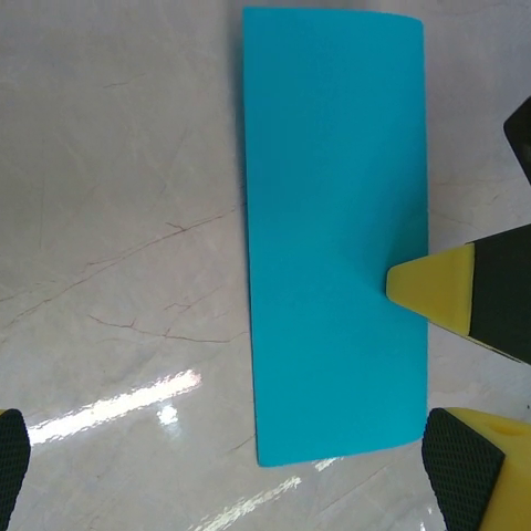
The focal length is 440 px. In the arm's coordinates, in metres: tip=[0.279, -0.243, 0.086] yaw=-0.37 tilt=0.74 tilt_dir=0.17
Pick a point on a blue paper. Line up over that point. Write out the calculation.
Blue paper: pixel (335, 87)
Going straight down, the gripper lands at: (98, 356)
Gap right in the picture ≈ 0.099 m
Gap up in the picture ≈ 0.101 m
Picture right, in the arm's axes = (cos(yaw), sin(yaw)) = (cos(-0.37), sin(-0.37)) = (0.932, -0.362)
Picture up, in the arm's axes = (-sin(yaw), cos(yaw)) = (0.362, 0.932)
Move = gap right · picture right + gap up · picture up = 0.099 · (0.932, -0.362) + 0.101 · (0.362, 0.932) = (0.129, 0.058) m
Goal = tip + move = (0.279, -0.243) + (0.129, 0.058) = (0.408, -0.185) m
Length of the move = √(0.129² + 0.058²) = 0.141 m
Lined up before the move (within 0.02 m)? 0.141 ≥ 0.02, so no
